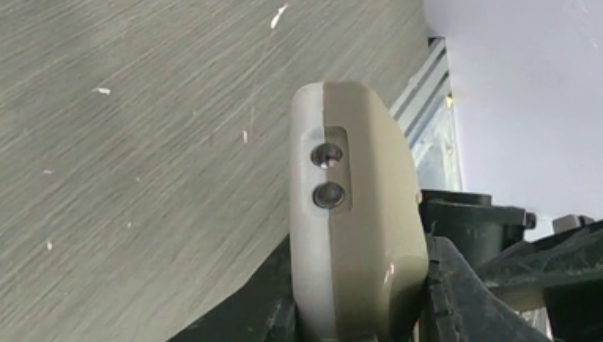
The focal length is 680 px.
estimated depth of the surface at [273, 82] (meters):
0.471
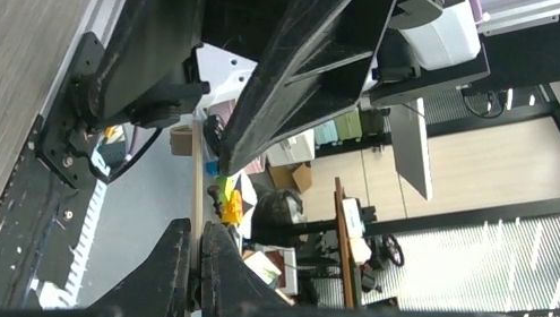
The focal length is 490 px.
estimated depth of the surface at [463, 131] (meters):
4.705
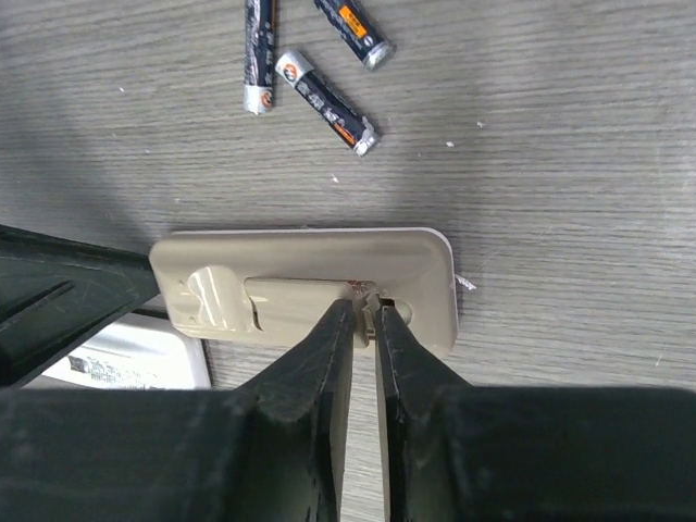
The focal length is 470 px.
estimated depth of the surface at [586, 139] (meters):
0.140
